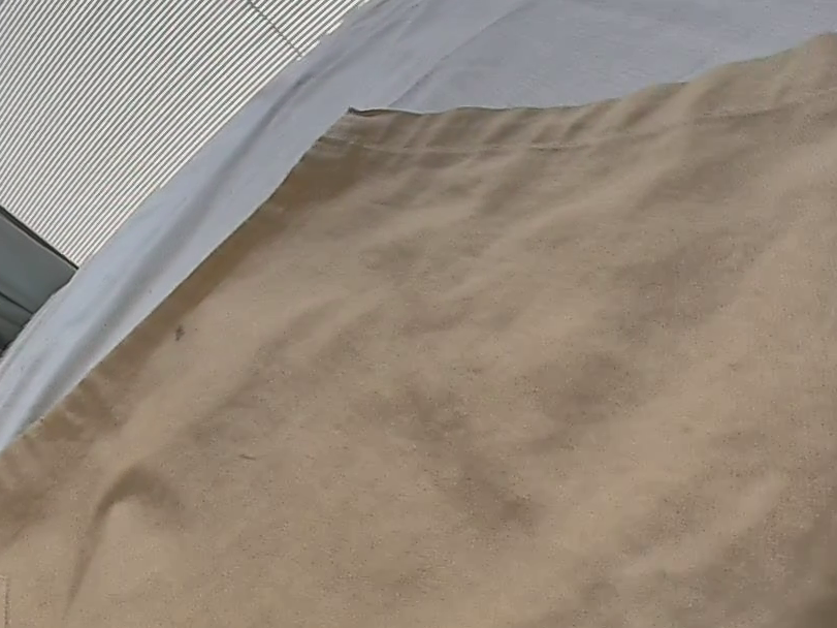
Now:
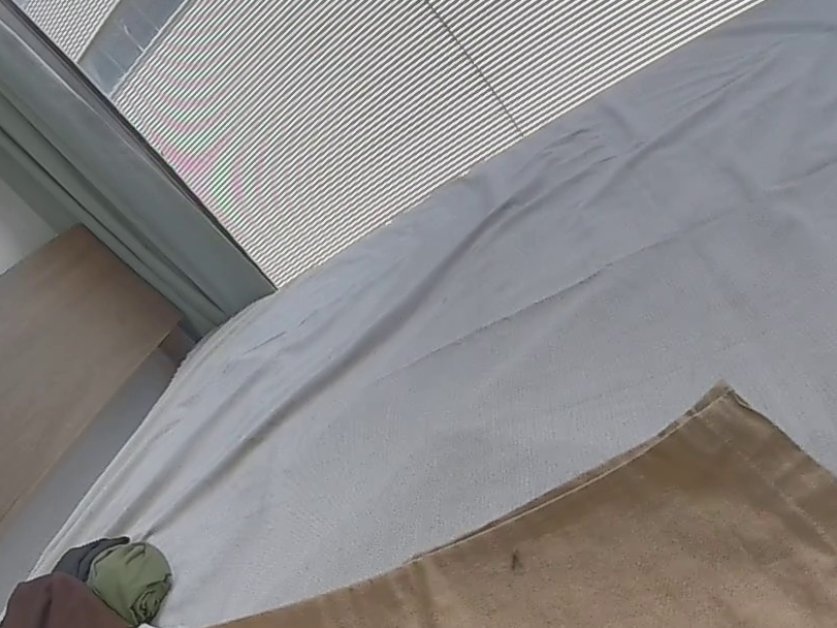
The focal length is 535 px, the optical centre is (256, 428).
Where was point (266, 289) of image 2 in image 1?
[70, 274]
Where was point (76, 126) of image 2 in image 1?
out of view
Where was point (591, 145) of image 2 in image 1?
[397, 1]
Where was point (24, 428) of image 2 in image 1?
out of view
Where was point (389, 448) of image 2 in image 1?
hidden
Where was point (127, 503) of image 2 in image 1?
out of view
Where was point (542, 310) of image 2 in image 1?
hidden
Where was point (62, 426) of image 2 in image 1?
out of view
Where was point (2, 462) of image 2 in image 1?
out of view
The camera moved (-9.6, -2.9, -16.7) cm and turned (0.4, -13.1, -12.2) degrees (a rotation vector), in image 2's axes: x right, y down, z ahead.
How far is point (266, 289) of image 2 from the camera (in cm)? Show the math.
Match in image 1: (70, 274)
Lens distortion: too large to triangulate
Depth by eye ≈ 134.3 cm
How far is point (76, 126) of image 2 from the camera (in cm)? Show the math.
Match in image 1: out of view, so can't triangulate
Depth by eye ≈ 114.0 cm
